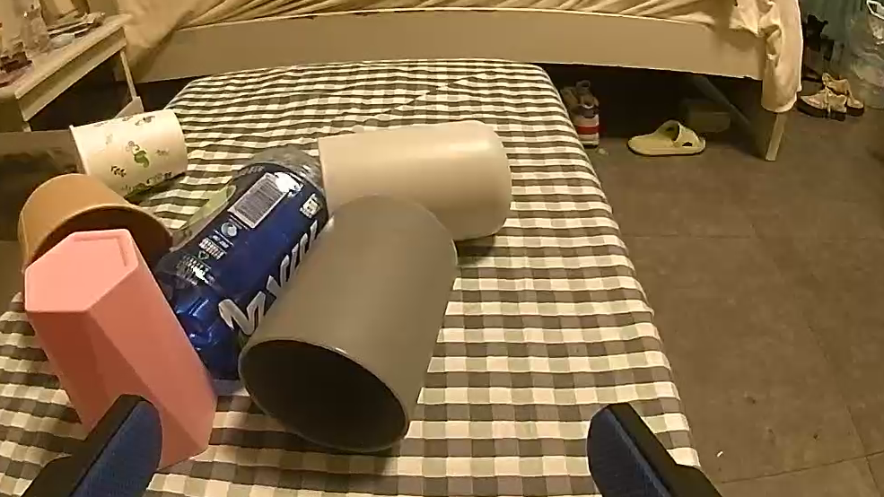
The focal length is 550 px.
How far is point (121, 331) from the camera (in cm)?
18.3
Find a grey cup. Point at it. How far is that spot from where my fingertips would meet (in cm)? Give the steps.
Where the fingertips would meet: at (381, 398), depth: about 12.9 cm
Grey cup: at (339, 335), depth: about 19.0 cm
Ahead = object depth - fingertip depth = 19.0 - 12.9 = 6.1 cm
Right of the fingertips: about -1.4 cm
Down from the fingertips: about -0.6 cm
Straight-line distance = sqrt(ahead^2 + right^2 + down^2) = sqrt(6.1^2 + (-1.4)^2 + (-0.6)^2) = 6.3 cm
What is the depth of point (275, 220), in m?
0.26
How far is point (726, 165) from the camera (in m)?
1.32
